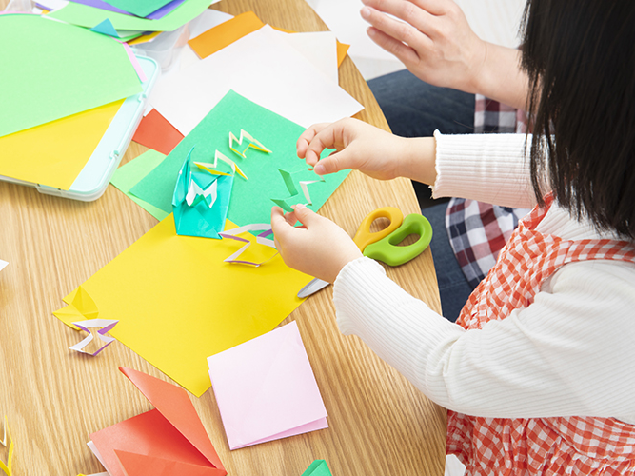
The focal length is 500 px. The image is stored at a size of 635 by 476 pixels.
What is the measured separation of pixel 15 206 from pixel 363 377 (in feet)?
1.54

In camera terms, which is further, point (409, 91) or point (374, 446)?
point (409, 91)

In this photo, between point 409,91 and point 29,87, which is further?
point 409,91

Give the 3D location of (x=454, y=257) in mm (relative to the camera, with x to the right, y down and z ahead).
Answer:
(228, 32, 839)

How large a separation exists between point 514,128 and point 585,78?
1.76ft

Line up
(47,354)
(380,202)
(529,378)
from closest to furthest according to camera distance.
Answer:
(529,378) → (47,354) → (380,202)

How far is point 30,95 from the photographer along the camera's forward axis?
2.22 feet

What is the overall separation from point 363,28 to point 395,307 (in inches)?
54.2

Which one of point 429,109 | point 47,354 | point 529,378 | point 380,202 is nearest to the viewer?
point 529,378

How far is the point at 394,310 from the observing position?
52 cm

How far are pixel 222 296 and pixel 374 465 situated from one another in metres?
0.24

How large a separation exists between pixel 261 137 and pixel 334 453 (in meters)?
0.41

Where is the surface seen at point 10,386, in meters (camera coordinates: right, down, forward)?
(-0.31, 0.15, 0.52)

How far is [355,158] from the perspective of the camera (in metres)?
0.62

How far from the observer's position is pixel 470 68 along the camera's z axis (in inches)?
31.3

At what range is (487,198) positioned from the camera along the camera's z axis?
2.16 ft

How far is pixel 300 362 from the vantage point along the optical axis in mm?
535

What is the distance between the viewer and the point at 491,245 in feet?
2.67

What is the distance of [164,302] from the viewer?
57 cm

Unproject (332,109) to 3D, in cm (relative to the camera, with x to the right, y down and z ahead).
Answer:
(2, -18, 71)

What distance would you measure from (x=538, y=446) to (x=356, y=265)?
28 centimetres

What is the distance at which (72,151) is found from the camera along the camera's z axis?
2.12 ft

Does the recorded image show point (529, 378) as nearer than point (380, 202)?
Yes
